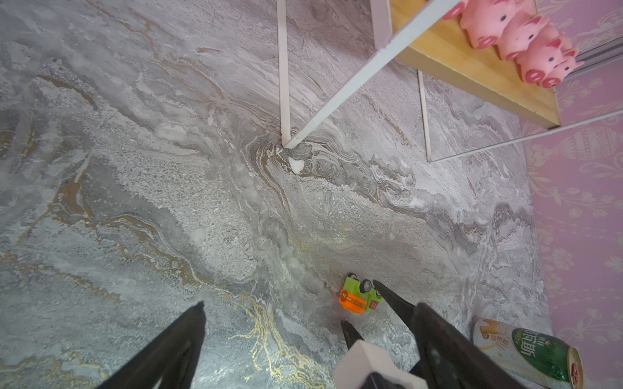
Input: The green-gold can: left or right of the hand?
Output: Right.
Input: Euclidean distance, fingertips → the pink pig at (487, 15)?
Output: 207 millimetres.
Input: How far forward of the tool tip is the green-gold can, along the tool axis?
Output: 118 millimetres.
Input: vertical gripper-frame offset to the green-gold can?
Output: 251 millimetres down.
